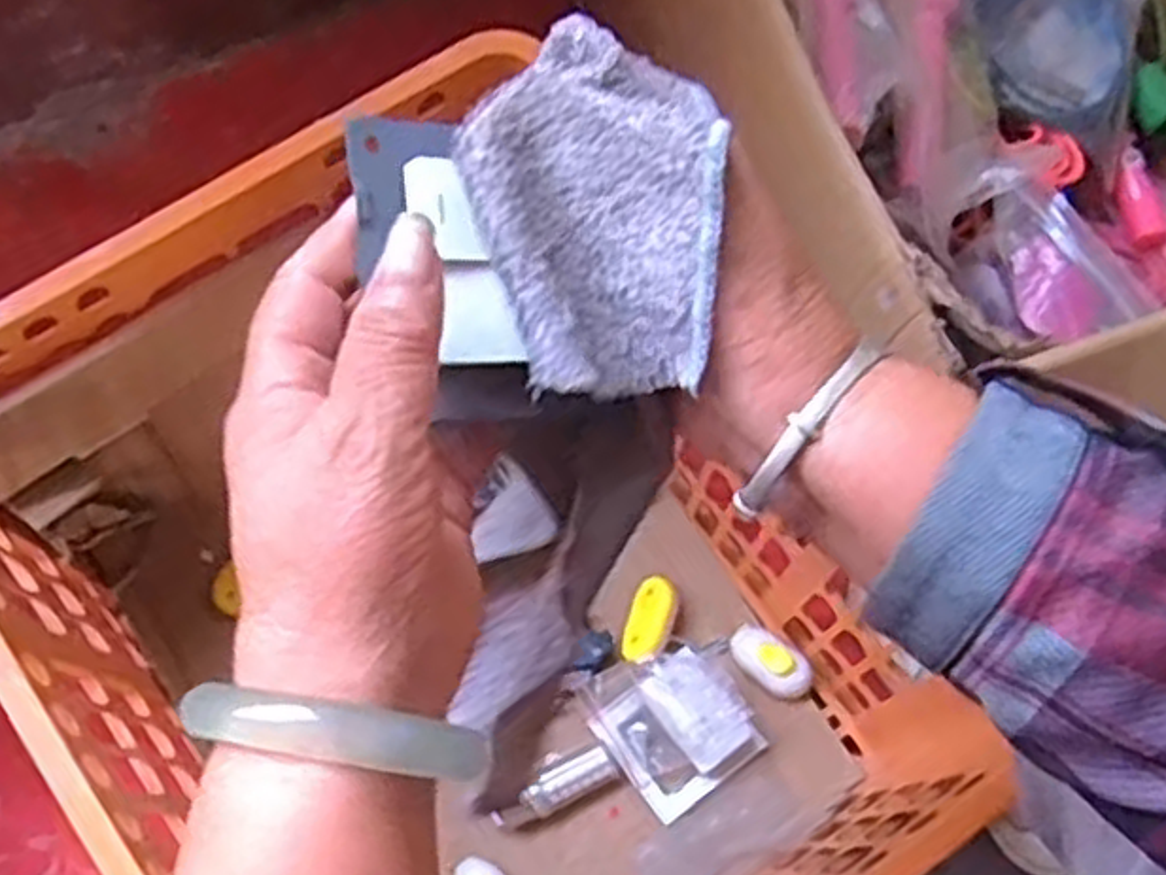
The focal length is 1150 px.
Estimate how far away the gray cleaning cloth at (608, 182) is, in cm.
30.9
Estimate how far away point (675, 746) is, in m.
0.734
